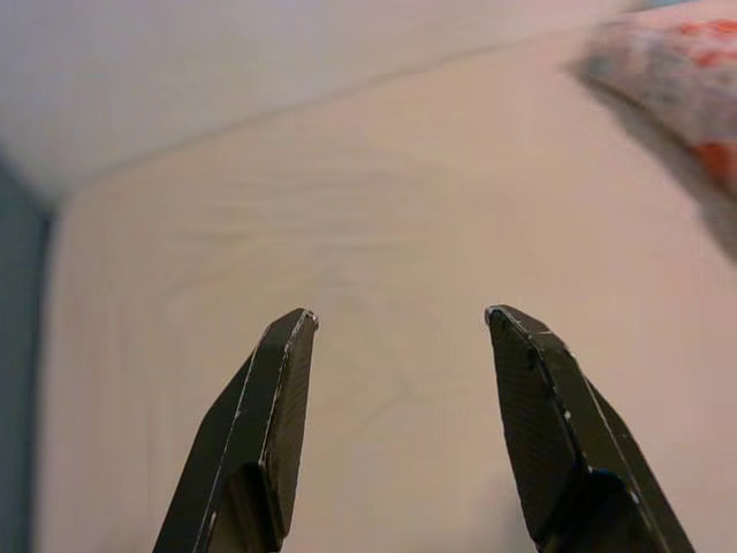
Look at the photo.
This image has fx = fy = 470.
So how far away from us is the spot at pixel (462, 107) in this picture? [cm] Reply in plain English.
The distance between the lens and the spot at pixel (462, 107) is 78.2 cm.
Please determine whether the spot at pixel (173, 504) is closer to the camera than the spot at pixel (54, 391). Yes or no?
yes
Range to the spot at pixel (111, 204)? [cm] Reply in plain English.
From where the picture was taken, the spot at pixel (111, 204) is about 76.3 cm away.
Please tell me whether the spot at pixel (47, 361) or the spot at pixel (271, 345) is farther from the camera. Reply in plain English.
For the spot at pixel (47, 361) versus the spot at pixel (271, 345), the deeper object is the spot at pixel (47, 361).
